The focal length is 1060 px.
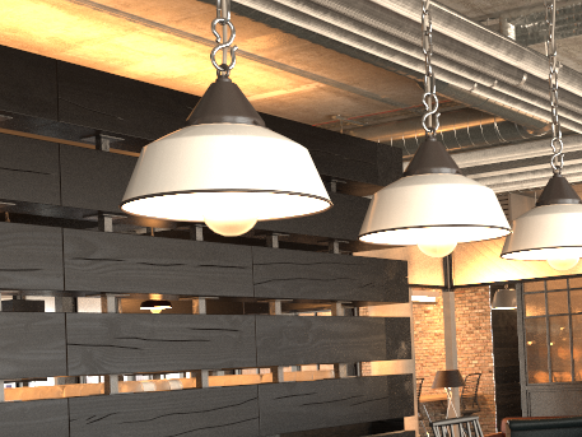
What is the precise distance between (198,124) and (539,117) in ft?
16.6

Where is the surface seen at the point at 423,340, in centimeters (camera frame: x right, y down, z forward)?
(225, 209, 1826)

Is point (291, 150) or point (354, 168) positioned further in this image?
point (354, 168)

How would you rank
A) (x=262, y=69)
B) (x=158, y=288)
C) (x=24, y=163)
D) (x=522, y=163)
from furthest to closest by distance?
(x=522, y=163) > (x=262, y=69) > (x=158, y=288) > (x=24, y=163)

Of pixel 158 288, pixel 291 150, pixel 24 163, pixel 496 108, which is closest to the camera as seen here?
pixel 291 150

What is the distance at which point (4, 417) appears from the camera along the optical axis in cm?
490

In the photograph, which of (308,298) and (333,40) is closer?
(333,40)

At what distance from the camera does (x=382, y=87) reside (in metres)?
7.19

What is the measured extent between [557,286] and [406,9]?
8.78m

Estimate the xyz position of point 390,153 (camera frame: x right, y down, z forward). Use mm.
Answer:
(672, -441, 7296)

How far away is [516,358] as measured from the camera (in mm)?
17881

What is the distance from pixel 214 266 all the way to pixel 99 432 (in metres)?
1.11

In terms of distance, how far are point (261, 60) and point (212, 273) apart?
1.40 metres

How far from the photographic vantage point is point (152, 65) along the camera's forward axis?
675cm

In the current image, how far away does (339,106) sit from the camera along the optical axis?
25.3 ft

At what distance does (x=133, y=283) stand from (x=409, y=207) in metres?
3.33

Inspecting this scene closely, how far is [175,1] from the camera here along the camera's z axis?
18.5 feet

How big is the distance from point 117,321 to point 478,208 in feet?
10.9

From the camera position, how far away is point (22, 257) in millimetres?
5074

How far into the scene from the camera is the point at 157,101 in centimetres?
578

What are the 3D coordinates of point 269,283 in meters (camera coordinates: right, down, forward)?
(-0.11, 0.37, 6.23)

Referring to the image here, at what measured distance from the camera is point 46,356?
5092mm

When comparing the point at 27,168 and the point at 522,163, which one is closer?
the point at 27,168
